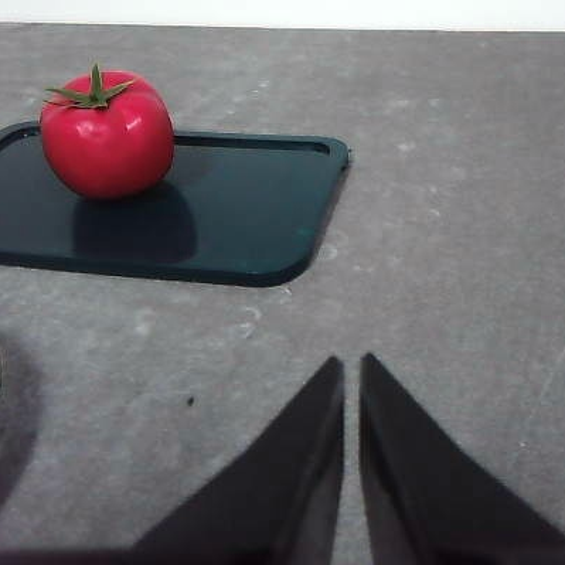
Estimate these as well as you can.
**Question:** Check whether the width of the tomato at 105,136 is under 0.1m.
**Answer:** Yes.

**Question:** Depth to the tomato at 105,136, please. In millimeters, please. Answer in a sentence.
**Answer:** The camera sees the tomato at 105,136 at a depth of 367mm.

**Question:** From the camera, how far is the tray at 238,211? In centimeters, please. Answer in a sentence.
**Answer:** Relative to the camera, the tray at 238,211 sits at a depth of 39.0cm.

